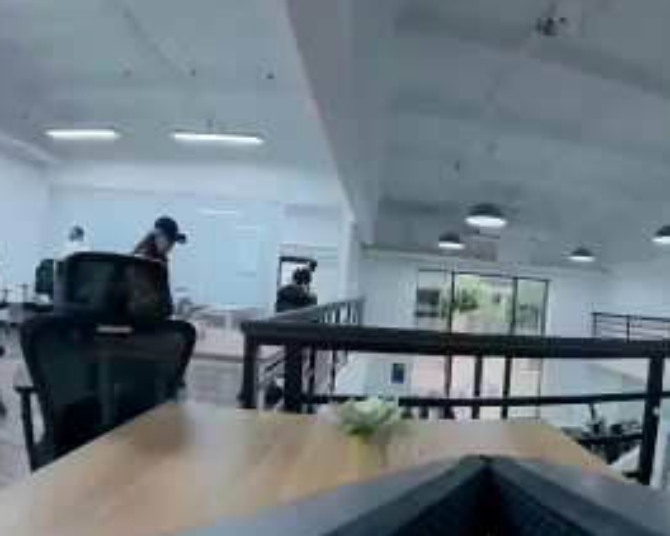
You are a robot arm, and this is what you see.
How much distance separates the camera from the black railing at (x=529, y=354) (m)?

1.227 meters

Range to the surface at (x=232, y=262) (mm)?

6290 millimeters

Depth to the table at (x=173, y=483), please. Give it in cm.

73.1 centimeters

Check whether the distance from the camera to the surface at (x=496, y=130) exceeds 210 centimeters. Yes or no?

yes

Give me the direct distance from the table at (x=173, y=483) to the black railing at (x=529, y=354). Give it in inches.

44.6 inches

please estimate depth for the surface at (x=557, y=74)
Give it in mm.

3520 millimeters

